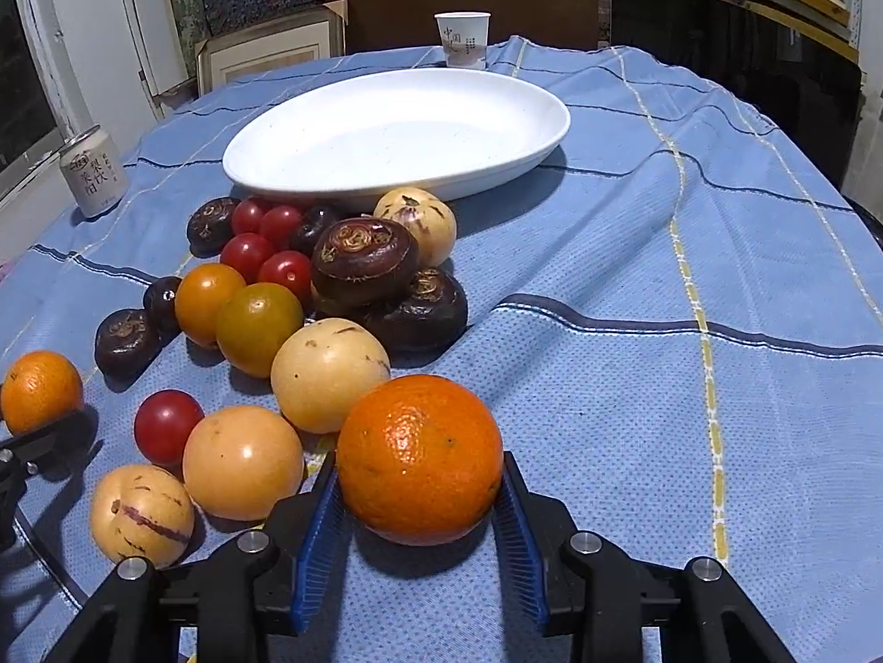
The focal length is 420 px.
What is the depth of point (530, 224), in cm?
22.4
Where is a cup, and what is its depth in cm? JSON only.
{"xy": [462, 31], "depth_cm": 41.7}
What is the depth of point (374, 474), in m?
0.10
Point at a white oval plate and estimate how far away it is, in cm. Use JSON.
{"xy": [447, 133], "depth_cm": 29.8}
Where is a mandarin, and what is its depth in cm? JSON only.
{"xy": [420, 444], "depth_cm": 9.8}
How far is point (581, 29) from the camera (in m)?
0.95
